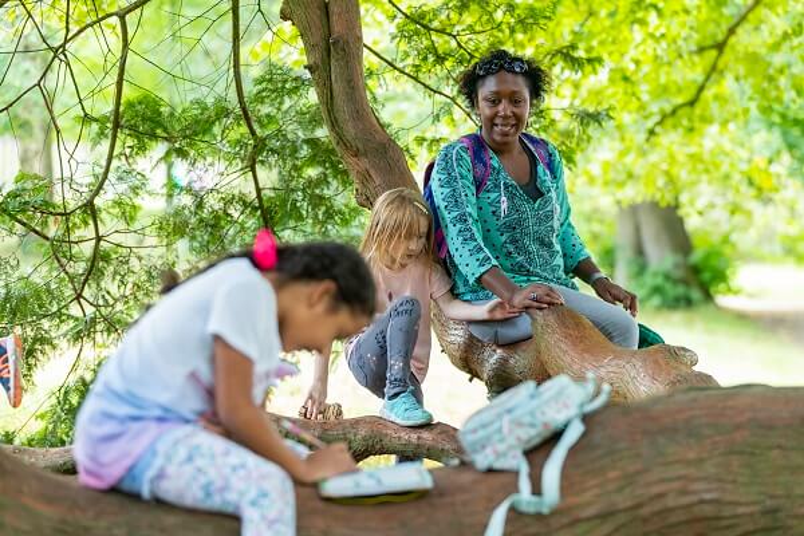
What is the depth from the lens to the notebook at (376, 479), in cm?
251.2
